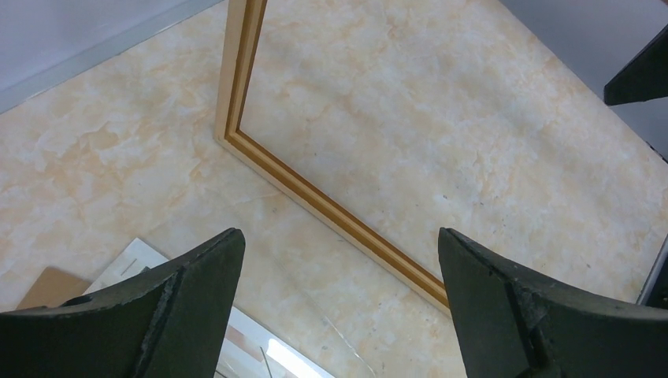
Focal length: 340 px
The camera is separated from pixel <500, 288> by 89 millimeters.
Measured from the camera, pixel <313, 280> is 378 millimeters away.
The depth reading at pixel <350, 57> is 482 millimeters.
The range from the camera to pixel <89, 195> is 346 millimeters.
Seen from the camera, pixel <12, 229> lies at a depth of 321 millimeters.
